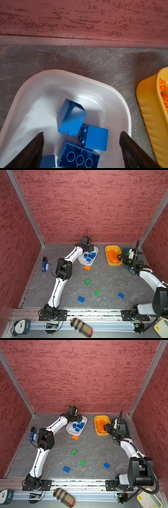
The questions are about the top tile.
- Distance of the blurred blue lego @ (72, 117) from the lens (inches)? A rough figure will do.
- 6 in.
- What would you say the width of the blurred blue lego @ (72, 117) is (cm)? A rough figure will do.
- 4 cm.
